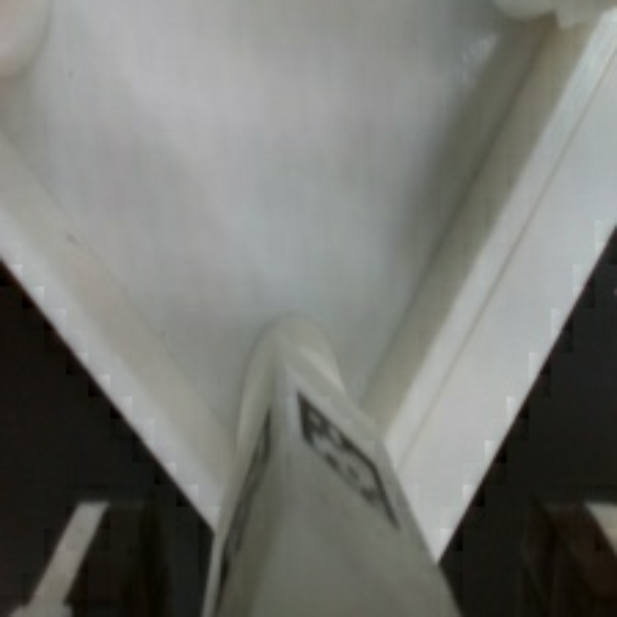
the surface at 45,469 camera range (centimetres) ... 14.5
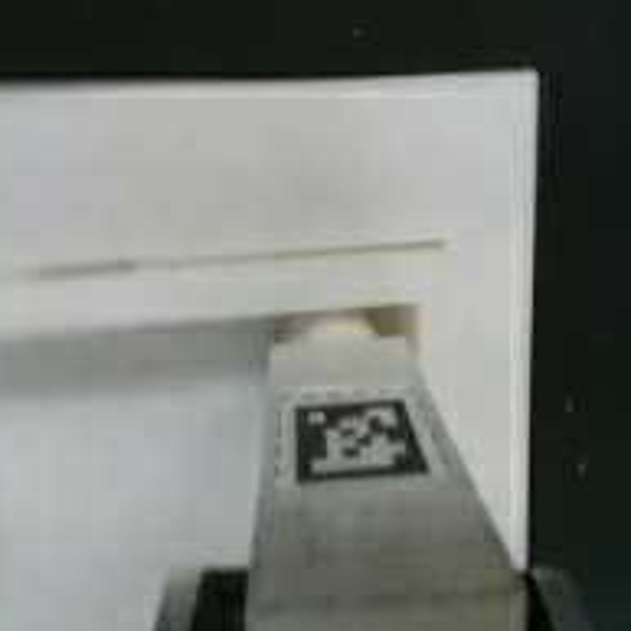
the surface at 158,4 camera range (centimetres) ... 13.5
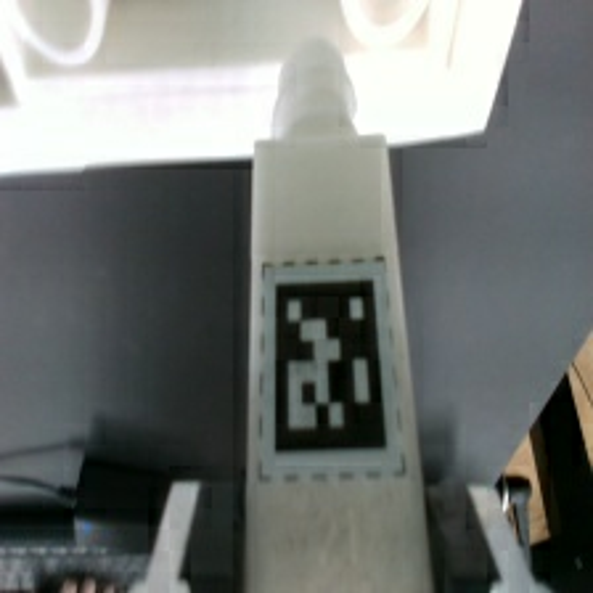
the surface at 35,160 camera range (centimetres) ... 17.1
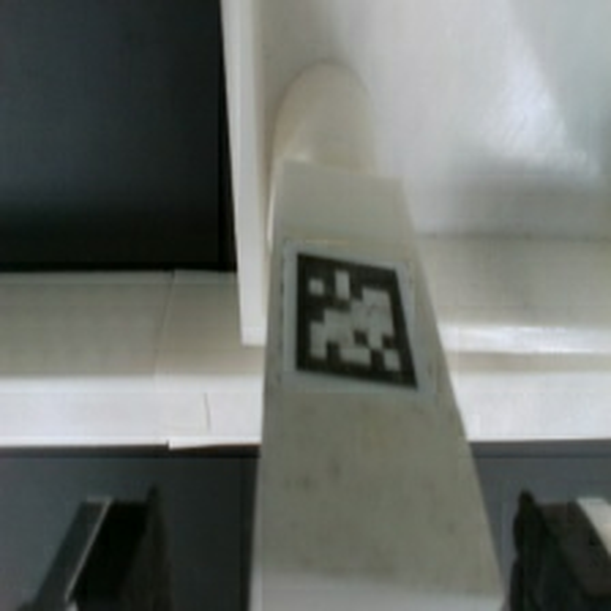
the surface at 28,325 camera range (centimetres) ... 14.7
